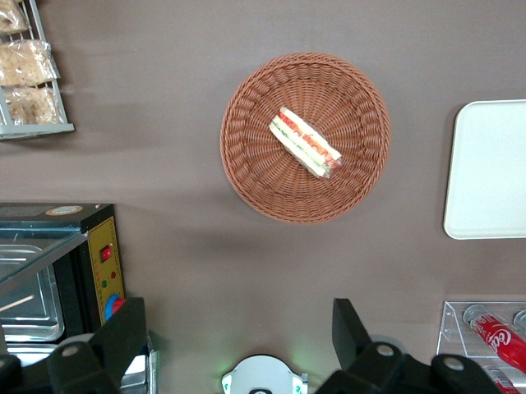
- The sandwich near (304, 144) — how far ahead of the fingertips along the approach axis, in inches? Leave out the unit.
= 14.4
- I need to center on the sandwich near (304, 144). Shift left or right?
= right
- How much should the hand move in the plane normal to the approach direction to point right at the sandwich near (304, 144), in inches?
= right: 3.0; up: 3.3
